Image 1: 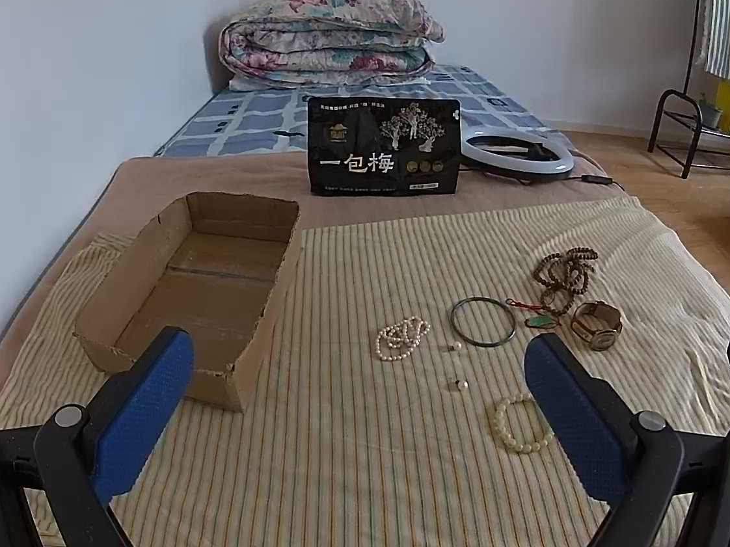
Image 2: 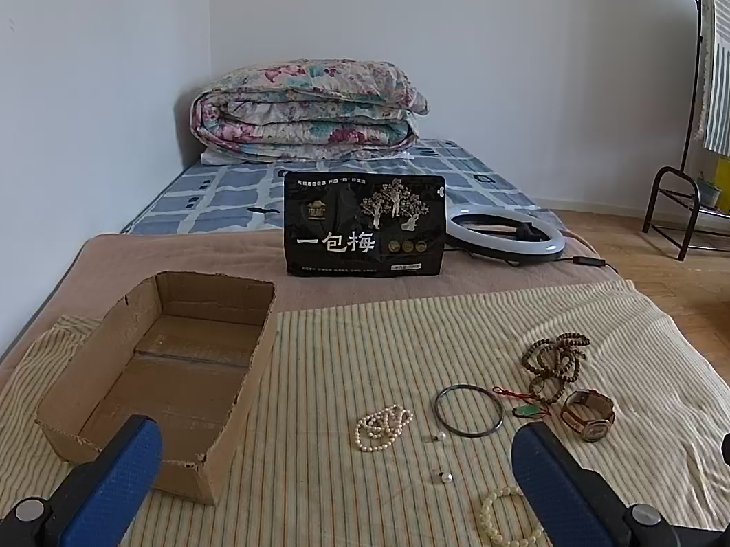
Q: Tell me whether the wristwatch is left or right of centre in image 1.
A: right
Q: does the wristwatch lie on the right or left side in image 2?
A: right
